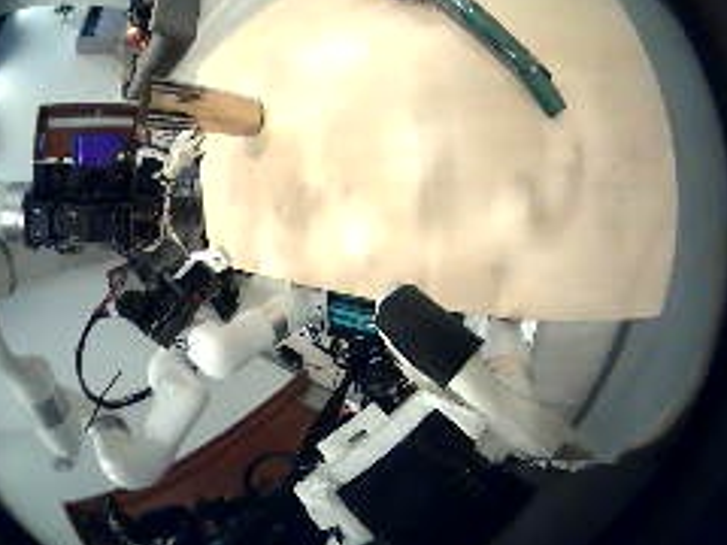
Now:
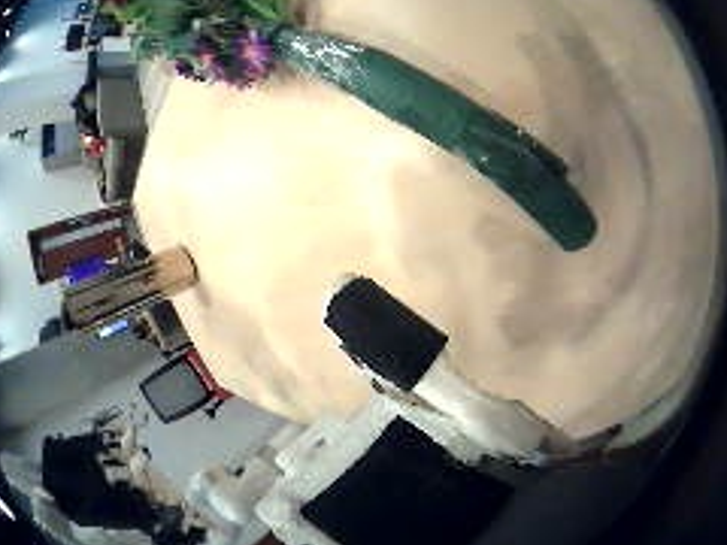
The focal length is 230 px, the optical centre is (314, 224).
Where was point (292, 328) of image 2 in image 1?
[356, 161]
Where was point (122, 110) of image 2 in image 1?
[178, 12]
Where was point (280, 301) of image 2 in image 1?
[355, 136]
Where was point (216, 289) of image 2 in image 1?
[281, 135]
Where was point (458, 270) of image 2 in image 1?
[494, 119]
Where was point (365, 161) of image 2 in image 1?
[455, 54]
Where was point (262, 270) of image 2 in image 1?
[349, 111]
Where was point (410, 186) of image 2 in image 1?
[477, 71]
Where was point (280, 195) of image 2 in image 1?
[391, 60]
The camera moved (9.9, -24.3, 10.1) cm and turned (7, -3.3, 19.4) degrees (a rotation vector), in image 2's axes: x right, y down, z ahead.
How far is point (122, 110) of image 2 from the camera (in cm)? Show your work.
In image 1: (178, 12)
Lens distortion: too large to triangulate
Estimated depth ≈ 195.6 cm
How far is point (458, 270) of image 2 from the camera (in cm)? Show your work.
In image 1: (494, 119)
Lens distortion: too large to triangulate
Estimated depth ≈ 17.1 cm
